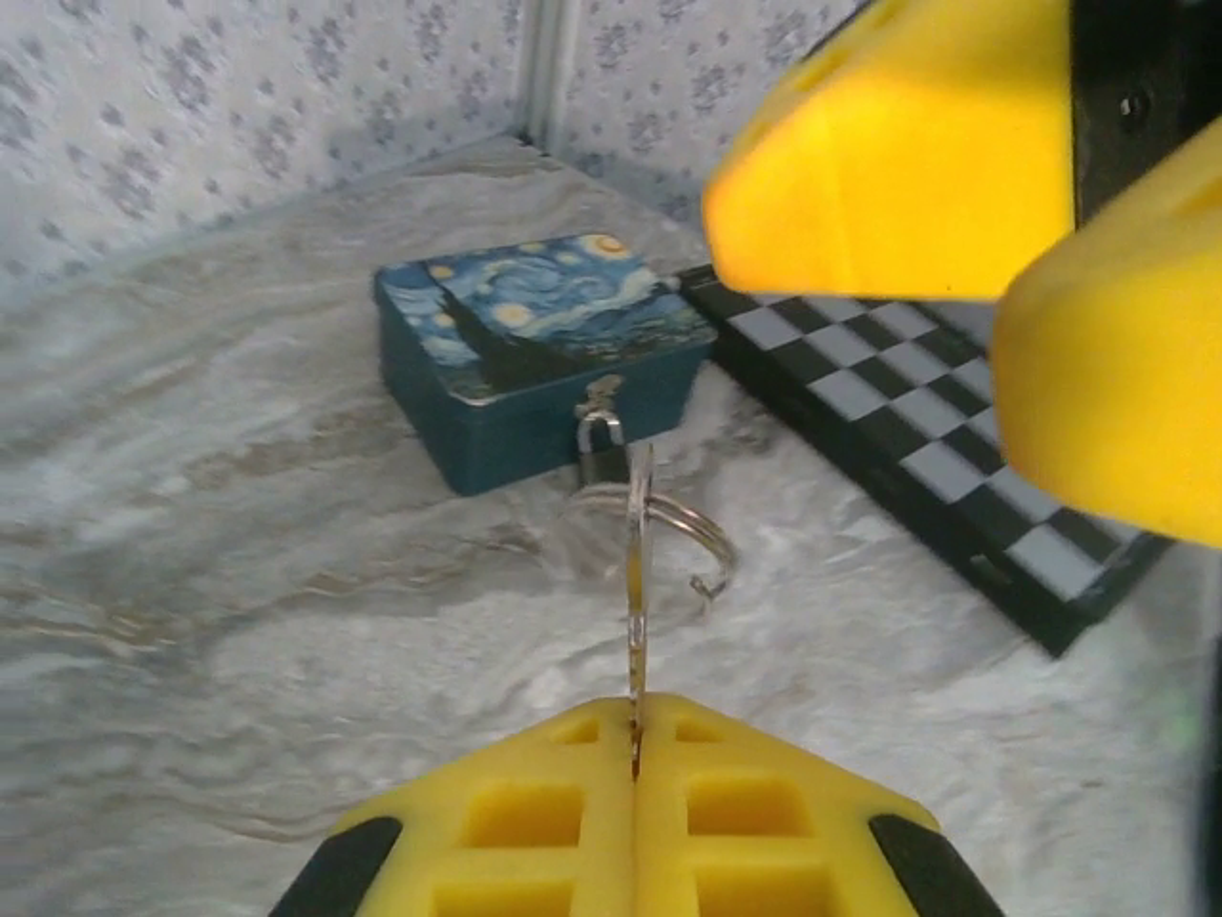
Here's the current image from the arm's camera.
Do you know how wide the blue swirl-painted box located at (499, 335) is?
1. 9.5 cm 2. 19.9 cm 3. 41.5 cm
2.
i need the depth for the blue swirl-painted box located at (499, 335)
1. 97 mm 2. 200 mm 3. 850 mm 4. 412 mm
4.
